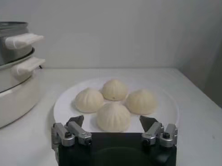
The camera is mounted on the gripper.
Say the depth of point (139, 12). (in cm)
60.0
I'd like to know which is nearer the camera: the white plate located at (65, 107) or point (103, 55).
white plate located at (65, 107)
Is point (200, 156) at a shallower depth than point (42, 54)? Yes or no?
Yes
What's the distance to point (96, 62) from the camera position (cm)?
68.8
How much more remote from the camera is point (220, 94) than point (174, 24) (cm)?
17.1
